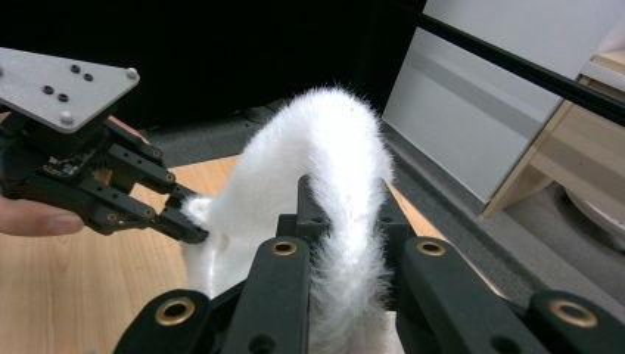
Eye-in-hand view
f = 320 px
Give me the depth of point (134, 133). 9.6 in
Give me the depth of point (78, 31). 38.7 in
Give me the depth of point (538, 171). 54.1 in
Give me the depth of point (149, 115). 51.8 in
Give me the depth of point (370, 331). 3.1 in
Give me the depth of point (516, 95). 46.0 in
